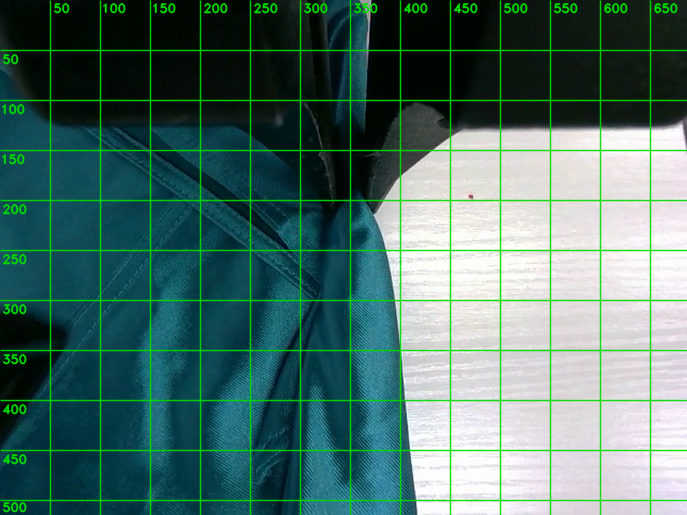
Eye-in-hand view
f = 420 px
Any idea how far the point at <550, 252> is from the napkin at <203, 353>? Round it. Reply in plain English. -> Roughly 13 centimetres in a straight line.
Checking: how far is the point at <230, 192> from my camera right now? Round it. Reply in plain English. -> About 15 centimetres.
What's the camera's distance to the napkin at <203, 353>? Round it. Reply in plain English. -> It's about 14 centimetres away.
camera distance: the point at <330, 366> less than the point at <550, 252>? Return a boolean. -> true
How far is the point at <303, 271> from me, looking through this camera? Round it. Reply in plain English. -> I'd estimate 14 centimetres.
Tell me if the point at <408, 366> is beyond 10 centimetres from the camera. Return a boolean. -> true
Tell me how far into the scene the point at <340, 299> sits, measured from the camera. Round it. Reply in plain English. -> The camera is 13 centimetres from the point at <340, 299>.
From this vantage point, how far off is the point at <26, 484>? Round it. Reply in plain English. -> I'd say 13 centimetres.
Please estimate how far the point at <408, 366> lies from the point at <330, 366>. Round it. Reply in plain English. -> Around 3 centimetres, point to point.
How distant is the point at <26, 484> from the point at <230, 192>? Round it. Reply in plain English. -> Estimated: 11 centimetres.
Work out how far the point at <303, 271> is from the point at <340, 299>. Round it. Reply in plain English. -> Approximately 2 centimetres.
